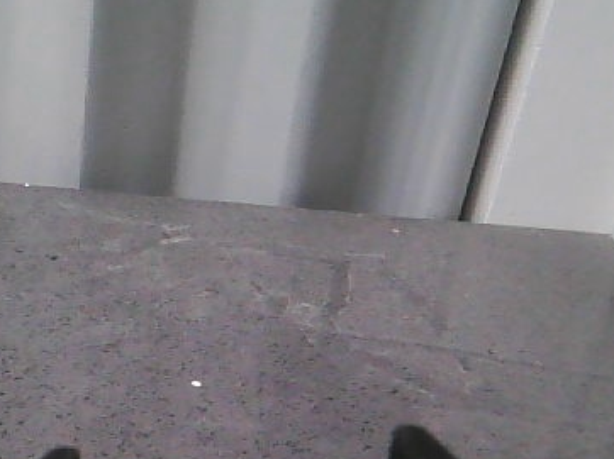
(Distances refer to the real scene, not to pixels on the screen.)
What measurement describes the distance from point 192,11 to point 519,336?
340mm

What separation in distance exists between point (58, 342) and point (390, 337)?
209mm

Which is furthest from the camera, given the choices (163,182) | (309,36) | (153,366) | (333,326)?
(163,182)

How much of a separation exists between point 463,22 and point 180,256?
28.0 cm

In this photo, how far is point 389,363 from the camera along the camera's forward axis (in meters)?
0.515

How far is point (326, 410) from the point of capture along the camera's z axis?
0.465m

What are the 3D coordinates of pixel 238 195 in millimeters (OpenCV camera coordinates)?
(-59, -29, 713)

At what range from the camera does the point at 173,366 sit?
1.566ft

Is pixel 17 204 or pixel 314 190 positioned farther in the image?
pixel 314 190

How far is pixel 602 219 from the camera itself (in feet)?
2.382

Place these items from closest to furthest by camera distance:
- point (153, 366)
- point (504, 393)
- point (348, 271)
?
point (153, 366), point (504, 393), point (348, 271)

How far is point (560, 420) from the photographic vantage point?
1.613 feet

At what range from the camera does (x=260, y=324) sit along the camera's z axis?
1.743 feet

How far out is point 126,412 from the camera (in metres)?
0.436

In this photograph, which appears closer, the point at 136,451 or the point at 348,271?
the point at 136,451

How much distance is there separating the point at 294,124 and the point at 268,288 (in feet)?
0.558

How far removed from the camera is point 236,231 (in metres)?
0.644

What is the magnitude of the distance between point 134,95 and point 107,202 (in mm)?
89

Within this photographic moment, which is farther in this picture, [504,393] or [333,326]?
[333,326]

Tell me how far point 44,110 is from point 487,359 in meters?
0.394

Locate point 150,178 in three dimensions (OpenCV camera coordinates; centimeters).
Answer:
(-13.3, -4.3, 70.1)

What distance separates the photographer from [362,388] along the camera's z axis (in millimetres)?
488

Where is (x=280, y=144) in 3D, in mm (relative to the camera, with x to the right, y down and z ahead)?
(-22, -70, 694)
